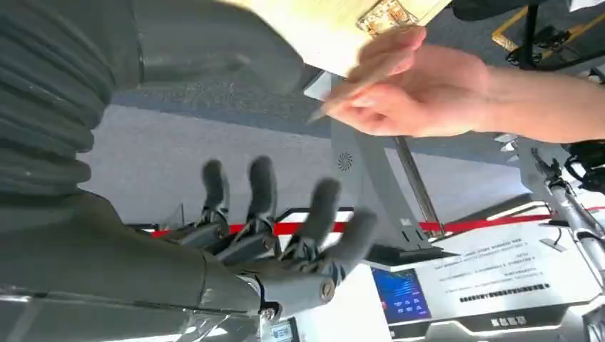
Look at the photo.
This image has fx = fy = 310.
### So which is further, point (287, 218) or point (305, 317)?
point (287, 218)

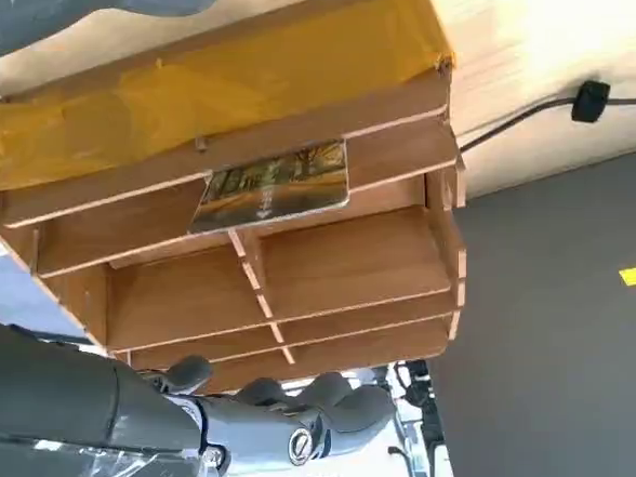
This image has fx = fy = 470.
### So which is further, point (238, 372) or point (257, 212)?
point (238, 372)

